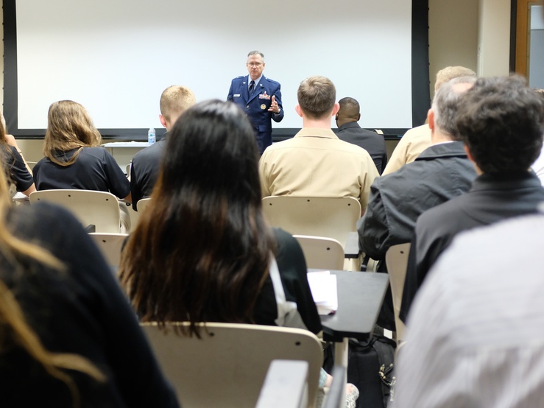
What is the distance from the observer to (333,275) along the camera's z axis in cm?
191

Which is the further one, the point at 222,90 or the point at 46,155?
the point at 222,90

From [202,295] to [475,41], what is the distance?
610 cm

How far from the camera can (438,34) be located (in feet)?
22.1

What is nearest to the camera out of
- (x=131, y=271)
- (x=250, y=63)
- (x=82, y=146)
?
(x=131, y=271)

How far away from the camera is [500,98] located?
1723mm

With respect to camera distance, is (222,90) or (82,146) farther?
(222,90)

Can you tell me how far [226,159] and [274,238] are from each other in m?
0.22

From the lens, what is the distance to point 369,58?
660cm

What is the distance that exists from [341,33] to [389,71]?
631 mm

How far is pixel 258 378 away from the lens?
4.30ft

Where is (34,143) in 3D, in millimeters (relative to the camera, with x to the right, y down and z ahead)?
(-2813, -712, 7416)

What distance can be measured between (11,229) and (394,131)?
6.22 metres

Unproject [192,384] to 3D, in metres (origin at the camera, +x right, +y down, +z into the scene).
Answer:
(-0.17, 0.39, 1.36)

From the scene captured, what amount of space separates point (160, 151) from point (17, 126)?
14.2 ft

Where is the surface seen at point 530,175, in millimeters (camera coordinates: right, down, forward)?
(678, -74, 1693)

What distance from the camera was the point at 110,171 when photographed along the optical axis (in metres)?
3.70

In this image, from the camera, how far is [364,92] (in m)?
6.62

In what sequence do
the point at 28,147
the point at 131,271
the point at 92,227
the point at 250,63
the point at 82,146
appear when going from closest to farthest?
the point at 131,271 → the point at 92,227 → the point at 82,146 → the point at 250,63 → the point at 28,147

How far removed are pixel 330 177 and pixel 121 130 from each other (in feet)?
14.2

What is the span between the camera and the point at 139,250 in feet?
4.88

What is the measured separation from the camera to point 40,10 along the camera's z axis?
696cm
